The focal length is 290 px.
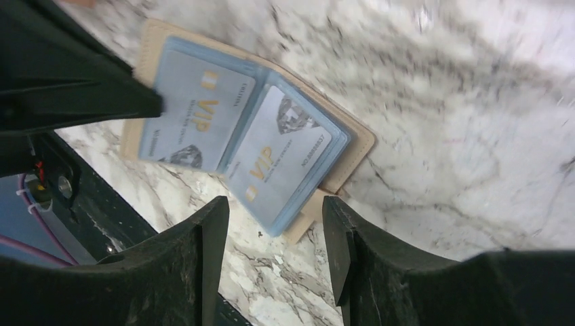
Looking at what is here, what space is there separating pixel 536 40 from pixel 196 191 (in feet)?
0.824

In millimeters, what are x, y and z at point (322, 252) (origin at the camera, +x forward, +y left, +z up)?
(215, -24, -64)

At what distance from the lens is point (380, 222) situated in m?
0.188

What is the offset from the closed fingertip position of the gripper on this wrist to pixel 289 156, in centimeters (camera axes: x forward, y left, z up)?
(3.8, -0.7, 2.4)

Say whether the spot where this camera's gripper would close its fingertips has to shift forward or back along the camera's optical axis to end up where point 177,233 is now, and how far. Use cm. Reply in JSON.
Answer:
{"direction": "back", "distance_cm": 5.5}

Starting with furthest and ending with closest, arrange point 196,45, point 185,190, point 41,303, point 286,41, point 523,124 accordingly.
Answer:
1. point 185,190
2. point 286,41
3. point 196,45
4. point 523,124
5. point 41,303

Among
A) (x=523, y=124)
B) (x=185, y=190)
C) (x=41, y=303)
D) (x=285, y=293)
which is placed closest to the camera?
(x=41, y=303)

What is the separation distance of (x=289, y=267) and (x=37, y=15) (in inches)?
8.47

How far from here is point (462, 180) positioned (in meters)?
0.160

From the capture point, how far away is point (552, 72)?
0.433ft

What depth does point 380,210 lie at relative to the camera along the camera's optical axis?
186 mm

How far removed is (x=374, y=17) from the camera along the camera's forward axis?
16.2 centimetres

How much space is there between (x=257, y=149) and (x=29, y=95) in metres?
0.127

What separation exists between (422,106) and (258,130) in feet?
0.334

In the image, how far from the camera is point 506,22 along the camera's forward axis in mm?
135

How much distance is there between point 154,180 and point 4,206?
0.425 metres

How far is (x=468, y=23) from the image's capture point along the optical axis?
14.2 centimetres

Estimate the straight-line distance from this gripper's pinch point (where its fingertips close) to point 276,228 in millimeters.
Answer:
61

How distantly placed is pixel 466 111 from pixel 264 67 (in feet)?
0.390

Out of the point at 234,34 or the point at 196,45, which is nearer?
the point at 196,45

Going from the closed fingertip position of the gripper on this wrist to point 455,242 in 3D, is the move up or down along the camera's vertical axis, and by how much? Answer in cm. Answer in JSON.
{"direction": "down", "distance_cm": 2.6}

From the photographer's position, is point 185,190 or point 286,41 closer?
point 286,41

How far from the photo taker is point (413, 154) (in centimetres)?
16.9

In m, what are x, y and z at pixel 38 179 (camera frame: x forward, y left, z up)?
(0.399, 0.344, -0.020)

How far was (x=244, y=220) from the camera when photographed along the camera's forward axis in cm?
24.5

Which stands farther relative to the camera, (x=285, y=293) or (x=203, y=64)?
(x=285, y=293)

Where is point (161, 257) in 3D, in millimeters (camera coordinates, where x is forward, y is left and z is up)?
(72, 32, -23)
